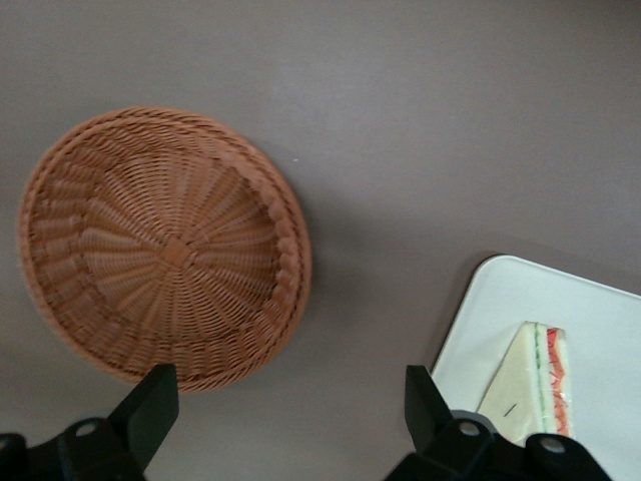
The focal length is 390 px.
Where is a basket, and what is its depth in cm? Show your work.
Position in the image: (160, 247)
Edge pixels: (19, 217), (309, 277)
Span in the image = √((309 - 19)² + (277 - 217)²) = 296 px
True span ≈ 28.8 cm
Depth = focal length × true span / span in the image = 390 × 28.8 / 296 = 37.9 cm
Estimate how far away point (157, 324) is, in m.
0.442
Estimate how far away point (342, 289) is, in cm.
44.3
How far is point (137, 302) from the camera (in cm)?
43.7
